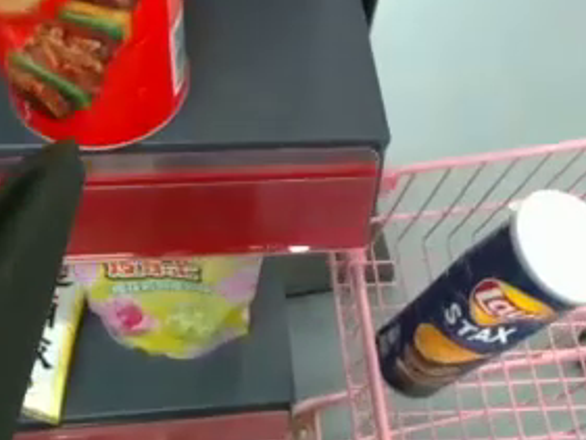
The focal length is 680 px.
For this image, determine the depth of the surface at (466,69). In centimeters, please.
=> Maybe 164.6cm.
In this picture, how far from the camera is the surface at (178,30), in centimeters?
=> Roughly 21.0cm from the viewpoint.
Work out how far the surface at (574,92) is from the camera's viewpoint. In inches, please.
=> It's 65.0in away.
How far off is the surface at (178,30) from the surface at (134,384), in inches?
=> Straight line: 18.5in.
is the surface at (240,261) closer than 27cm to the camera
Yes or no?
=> No
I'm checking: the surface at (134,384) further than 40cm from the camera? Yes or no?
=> Yes
